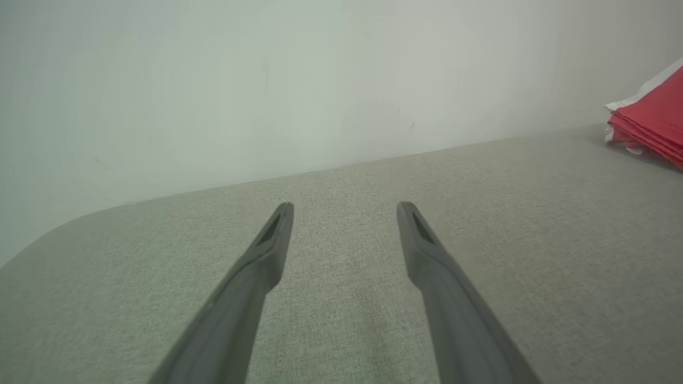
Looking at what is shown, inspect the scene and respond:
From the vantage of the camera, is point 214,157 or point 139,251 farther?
point 214,157

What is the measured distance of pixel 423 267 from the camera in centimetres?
8.3

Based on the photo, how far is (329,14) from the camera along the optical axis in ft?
1.353

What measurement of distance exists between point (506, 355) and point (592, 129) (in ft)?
1.871

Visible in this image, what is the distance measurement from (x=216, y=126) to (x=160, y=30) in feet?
0.517

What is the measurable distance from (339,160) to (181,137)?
29.4 cm

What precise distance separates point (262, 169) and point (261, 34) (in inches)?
9.12

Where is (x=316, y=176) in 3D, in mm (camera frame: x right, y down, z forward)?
(-34, -36, 354)

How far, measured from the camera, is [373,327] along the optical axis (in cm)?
16.2

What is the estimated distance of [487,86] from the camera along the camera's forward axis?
1.729 ft

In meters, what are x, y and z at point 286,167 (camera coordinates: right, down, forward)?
(-0.111, -0.072, 0.524)

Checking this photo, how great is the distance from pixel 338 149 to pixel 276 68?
18.4cm

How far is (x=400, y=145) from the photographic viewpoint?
553 millimetres

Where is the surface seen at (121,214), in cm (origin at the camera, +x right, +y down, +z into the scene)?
(-29.0, 1.5, 33.2)

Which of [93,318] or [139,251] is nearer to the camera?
[93,318]

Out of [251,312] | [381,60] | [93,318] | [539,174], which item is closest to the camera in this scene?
[251,312]

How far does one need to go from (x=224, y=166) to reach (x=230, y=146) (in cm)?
4.2

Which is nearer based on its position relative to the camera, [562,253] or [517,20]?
[562,253]

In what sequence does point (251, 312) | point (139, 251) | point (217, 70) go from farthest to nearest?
1. point (217, 70)
2. point (139, 251)
3. point (251, 312)

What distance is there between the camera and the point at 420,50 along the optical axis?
468 mm

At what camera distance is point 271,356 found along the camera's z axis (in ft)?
0.501

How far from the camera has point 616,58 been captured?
0.554 metres

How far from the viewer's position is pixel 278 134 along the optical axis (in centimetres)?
48.9
